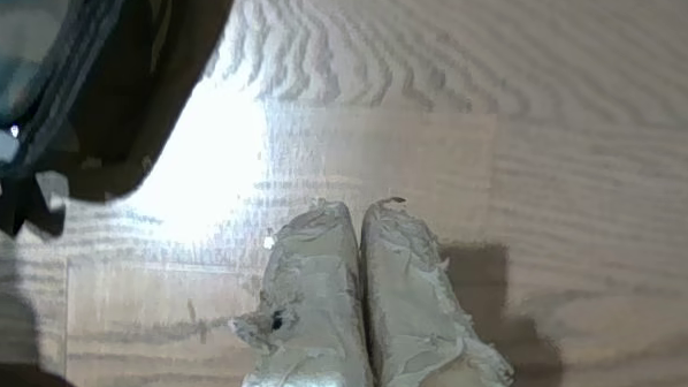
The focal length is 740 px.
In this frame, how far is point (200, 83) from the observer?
586 millimetres

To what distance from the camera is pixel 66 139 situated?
17.61 inches

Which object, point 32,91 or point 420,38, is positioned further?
point 420,38

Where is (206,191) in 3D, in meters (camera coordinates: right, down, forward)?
(-0.112, -0.001, 0.587)

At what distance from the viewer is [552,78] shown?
0.605 metres

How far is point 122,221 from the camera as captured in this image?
1.909ft

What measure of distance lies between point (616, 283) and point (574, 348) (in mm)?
62

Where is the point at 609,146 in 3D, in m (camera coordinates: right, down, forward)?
(0.207, -0.035, 0.608)

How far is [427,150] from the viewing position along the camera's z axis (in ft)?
1.968

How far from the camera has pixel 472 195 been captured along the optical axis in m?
0.603

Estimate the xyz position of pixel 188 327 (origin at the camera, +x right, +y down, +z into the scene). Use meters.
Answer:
(-0.129, 0.109, 0.587)

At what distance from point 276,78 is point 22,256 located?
24.8cm

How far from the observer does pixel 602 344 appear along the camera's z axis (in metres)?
0.612

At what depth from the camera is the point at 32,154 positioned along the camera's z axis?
0.416m

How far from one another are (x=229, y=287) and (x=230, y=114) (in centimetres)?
13.7

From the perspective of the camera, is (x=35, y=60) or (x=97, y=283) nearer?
(x=35, y=60)

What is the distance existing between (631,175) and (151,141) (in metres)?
0.382

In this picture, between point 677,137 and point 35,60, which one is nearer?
point 35,60

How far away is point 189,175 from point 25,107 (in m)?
0.183

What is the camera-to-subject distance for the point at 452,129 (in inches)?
23.67

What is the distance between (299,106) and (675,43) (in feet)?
0.978
